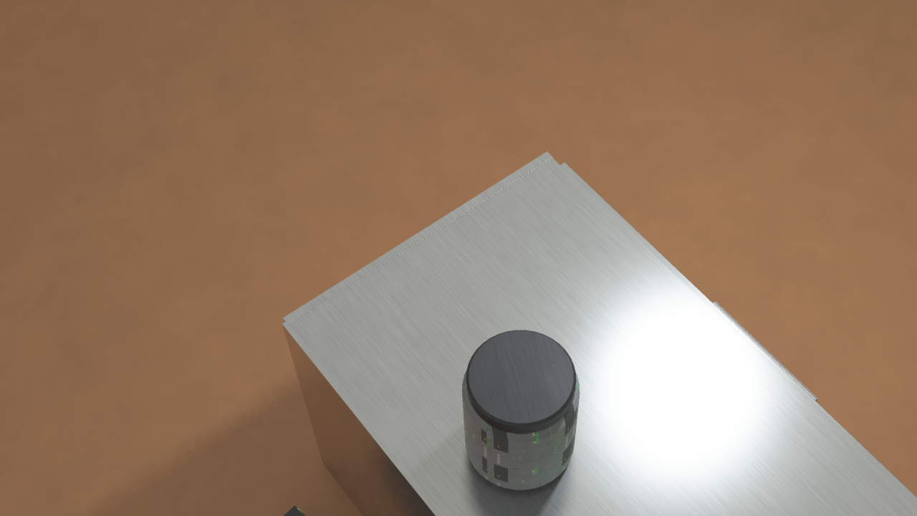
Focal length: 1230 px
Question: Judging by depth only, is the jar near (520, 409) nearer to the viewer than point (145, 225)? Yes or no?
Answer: Yes

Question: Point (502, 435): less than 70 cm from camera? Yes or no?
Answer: No

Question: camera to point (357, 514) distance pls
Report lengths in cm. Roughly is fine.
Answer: 126

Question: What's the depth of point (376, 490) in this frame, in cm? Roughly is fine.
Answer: 111

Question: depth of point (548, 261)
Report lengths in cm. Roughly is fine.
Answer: 108

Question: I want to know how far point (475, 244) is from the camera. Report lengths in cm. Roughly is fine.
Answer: 110

